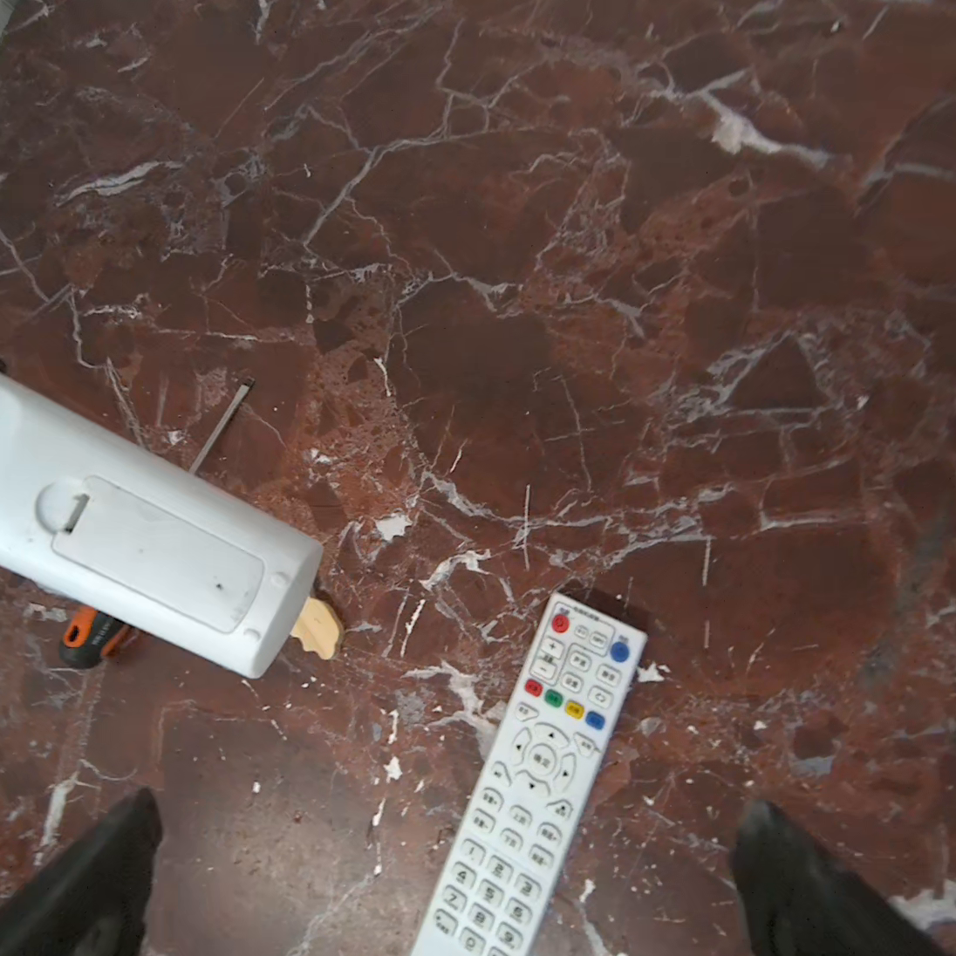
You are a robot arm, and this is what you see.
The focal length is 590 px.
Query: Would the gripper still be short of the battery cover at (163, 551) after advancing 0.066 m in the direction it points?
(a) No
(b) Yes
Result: b
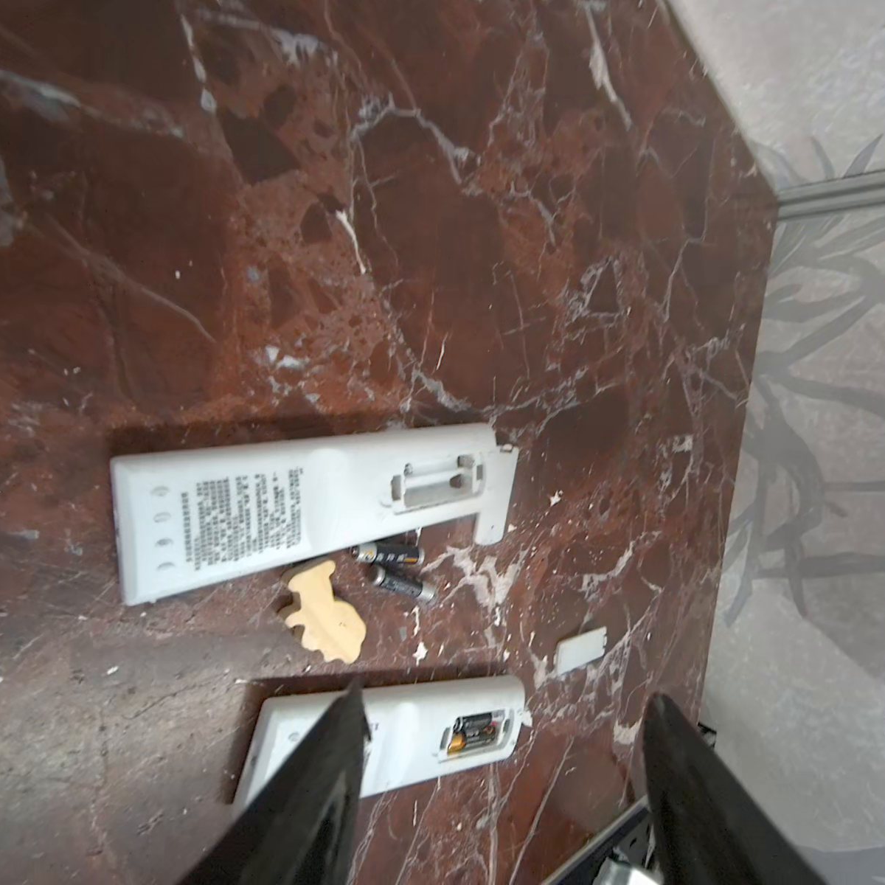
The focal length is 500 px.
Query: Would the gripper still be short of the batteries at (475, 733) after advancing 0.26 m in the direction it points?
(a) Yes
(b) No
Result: b
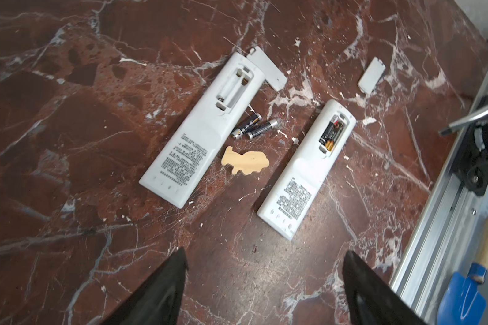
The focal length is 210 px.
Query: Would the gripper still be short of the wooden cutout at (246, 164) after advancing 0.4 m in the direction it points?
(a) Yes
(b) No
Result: b
